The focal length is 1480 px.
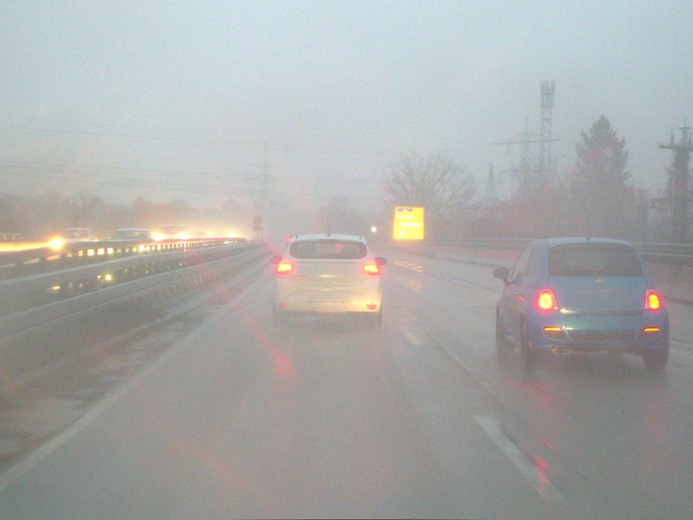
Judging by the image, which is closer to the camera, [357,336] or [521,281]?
[521,281]

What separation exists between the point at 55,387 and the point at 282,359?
8.12 metres

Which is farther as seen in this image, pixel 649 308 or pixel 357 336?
pixel 357 336

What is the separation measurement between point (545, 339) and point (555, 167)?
69.6 inches

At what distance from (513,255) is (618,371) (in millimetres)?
1592

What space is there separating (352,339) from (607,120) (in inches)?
300

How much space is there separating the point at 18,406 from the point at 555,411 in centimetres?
565

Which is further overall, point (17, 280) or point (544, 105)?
point (17, 280)

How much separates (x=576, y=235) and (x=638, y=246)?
67 centimetres

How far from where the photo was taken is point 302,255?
72.6 ft

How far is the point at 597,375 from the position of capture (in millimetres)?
15326

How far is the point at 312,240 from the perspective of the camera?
2235 centimetres

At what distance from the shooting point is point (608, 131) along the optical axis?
15386mm

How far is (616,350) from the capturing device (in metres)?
15.3

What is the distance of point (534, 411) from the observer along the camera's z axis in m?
15.3

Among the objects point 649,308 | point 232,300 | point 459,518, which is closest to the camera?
point 459,518

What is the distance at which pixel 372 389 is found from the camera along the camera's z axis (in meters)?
22.0

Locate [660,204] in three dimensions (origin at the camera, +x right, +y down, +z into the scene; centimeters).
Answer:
(325, -57, 1538)

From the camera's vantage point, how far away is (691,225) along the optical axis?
15.5m

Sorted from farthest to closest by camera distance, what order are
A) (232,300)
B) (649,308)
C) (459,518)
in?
(232,300), (649,308), (459,518)

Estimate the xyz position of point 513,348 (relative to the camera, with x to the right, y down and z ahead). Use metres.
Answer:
(1.73, 0.91, 15.40)

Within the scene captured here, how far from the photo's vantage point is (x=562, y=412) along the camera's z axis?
15.4 m

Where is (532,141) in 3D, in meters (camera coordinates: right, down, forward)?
(1.93, -1.22, 15.32)
